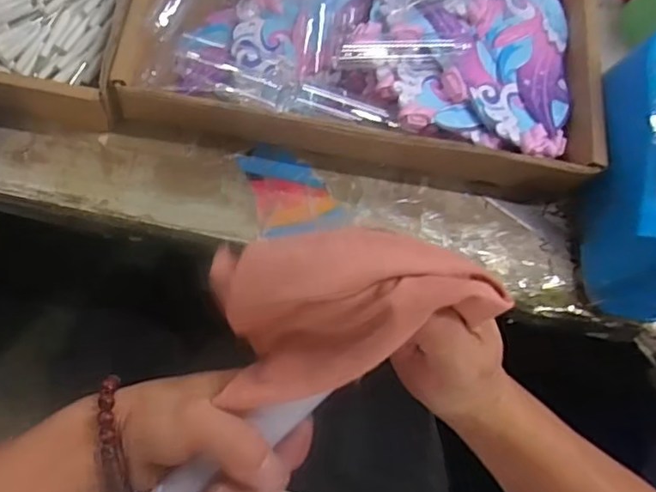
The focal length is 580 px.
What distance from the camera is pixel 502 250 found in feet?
1.631

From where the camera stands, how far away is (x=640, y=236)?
0.444 m

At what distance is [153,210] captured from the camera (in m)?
0.446

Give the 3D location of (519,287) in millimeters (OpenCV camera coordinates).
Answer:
(144, 31, 489)

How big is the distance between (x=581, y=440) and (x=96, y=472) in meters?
0.261

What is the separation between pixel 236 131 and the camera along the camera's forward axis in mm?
461

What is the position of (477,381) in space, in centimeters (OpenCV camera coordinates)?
(6.7, 6.3, 29.3)

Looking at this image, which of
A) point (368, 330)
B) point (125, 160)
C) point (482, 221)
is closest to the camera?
point (368, 330)

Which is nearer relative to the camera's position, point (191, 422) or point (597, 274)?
point (191, 422)

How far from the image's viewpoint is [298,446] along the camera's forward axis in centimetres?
31.6

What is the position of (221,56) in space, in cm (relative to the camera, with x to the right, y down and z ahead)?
(-9.1, -16.1, 47.5)

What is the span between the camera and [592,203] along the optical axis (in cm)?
49.5

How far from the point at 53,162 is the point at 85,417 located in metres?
0.229

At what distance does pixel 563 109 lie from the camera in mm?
499

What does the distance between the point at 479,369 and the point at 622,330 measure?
0.899ft

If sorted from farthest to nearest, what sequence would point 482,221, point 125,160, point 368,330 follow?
point 482,221 → point 125,160 → point 368,330

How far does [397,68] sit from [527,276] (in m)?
0.194

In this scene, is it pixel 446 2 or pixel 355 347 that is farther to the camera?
pixel 446 2

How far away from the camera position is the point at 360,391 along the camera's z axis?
513 millimetres

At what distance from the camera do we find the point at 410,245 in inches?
11.18

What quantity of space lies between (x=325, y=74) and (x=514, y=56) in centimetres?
15.7

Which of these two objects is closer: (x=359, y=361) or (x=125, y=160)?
(x=359, y=361)

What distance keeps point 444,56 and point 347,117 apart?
8.9cm
